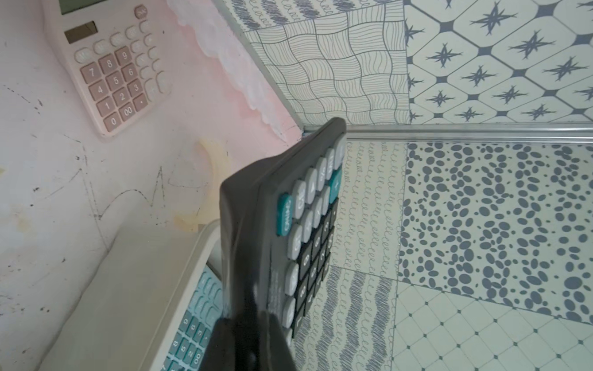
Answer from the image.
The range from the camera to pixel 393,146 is 33 inches.
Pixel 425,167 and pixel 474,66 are 10 inches apart.
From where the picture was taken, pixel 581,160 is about 28 inches away.
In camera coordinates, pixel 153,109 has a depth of 14 inches.
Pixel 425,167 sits 31 inches from the camera.
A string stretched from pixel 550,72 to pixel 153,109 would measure 25 inches.
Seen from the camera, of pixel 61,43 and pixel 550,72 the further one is pixel 550,72.
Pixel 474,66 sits 23 inches from the camera.
